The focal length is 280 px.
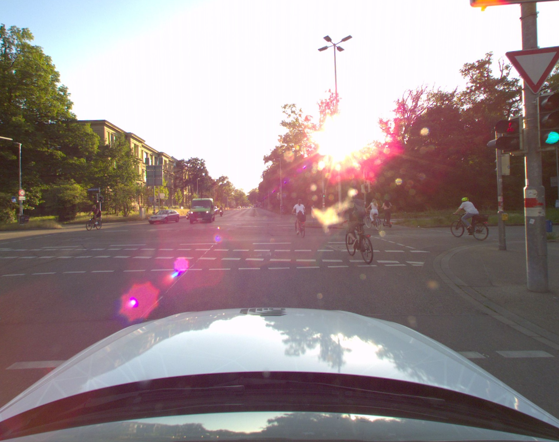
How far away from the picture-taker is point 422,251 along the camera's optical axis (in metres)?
8.95

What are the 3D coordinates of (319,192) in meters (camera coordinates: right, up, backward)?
(5.41, 3.92, -39.21)

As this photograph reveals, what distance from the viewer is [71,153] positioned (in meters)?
41.2

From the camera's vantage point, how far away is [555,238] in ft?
35.7

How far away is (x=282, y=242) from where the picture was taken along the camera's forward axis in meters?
11.4

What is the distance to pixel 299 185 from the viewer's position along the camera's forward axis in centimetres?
4127

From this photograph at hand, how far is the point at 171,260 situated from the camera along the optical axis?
786cm

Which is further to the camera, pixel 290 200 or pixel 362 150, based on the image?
pixel 362 150

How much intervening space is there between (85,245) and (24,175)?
32.3m

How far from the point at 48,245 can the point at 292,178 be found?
102 ft

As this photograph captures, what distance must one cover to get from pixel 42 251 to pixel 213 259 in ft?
25.8

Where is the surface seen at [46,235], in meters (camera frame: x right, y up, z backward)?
(-14.12, -0.91, -15.96)

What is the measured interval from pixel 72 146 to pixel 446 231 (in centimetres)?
5375

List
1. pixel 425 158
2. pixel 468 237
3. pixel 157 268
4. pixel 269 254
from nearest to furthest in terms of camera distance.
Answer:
pixel 157 268
pixel 269 254
pixel 468 237
pixel 425 158

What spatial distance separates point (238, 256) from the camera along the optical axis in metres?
8.35

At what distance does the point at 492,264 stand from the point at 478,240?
5.34 m

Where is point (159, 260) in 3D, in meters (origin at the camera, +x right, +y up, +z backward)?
(-3.53, -1.12, -7.99)

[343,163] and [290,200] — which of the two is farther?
[290,200]

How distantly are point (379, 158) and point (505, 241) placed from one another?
4013cm

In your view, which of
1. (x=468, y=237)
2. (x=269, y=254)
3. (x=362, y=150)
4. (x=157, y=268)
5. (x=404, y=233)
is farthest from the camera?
(x=362, y=150)

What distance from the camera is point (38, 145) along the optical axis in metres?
32.4

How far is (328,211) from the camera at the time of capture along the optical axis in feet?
126

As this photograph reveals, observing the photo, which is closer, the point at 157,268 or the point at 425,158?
the point at 157,268
